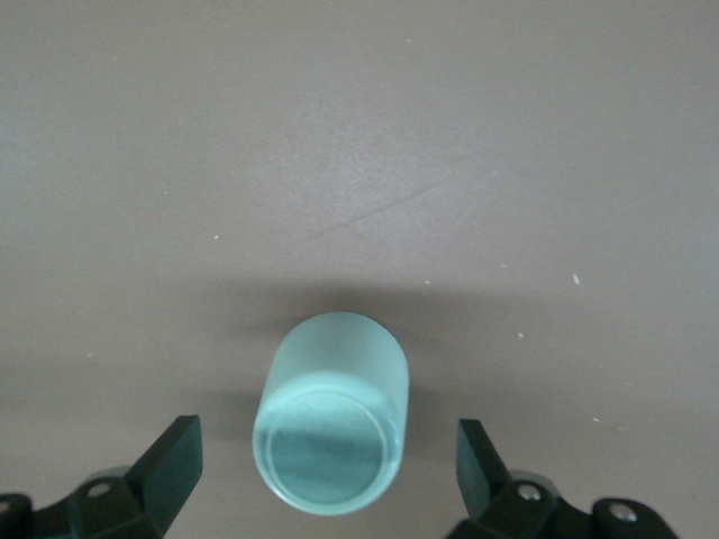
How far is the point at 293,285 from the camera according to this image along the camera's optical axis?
0.782 feet

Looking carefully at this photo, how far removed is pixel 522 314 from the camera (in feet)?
0.77

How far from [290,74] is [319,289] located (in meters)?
0.12

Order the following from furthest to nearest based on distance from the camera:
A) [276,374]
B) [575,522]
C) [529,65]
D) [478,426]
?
1. [529,65]
2. [276,374]
3. [478,426]
4. [575,522]

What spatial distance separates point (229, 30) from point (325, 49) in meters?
0.05

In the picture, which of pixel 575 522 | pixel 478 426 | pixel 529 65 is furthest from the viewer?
pixel 529 65

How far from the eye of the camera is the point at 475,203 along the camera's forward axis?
0.763 feet

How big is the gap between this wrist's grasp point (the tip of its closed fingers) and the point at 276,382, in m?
0.03

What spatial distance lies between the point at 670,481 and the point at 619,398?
0.182 feet

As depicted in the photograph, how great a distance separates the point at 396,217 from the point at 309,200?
0.05 meters

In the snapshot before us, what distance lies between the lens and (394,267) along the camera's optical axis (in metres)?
0.24

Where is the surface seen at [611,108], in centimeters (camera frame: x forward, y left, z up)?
(22.7, -13.1, 8.6)

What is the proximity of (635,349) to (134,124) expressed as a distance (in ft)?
0.98

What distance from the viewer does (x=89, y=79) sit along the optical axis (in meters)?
0.23

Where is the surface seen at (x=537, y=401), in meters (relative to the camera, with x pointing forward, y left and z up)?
(0.239, -0.097, -0.072)

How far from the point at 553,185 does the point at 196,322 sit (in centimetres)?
20.8

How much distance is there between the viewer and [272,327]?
240 millimetres

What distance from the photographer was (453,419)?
24.1cm

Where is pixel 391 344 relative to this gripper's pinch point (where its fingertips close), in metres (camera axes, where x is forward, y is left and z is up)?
(0.064, -0.026, 0.022)

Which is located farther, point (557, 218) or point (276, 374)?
point (557, 218)

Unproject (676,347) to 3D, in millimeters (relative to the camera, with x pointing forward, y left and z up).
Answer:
(235, -171, -42)

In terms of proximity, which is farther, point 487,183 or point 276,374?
point 487,183

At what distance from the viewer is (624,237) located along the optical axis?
23.1 centimetres

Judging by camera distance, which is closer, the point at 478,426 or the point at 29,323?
the point at 478,426

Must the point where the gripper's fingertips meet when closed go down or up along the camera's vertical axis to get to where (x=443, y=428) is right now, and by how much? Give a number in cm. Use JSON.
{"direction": "down", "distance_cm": 2.8}

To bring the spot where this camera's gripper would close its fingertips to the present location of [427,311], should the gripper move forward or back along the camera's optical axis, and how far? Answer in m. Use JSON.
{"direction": "forward", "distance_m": 0.074}

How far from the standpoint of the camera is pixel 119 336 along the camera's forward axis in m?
0.24
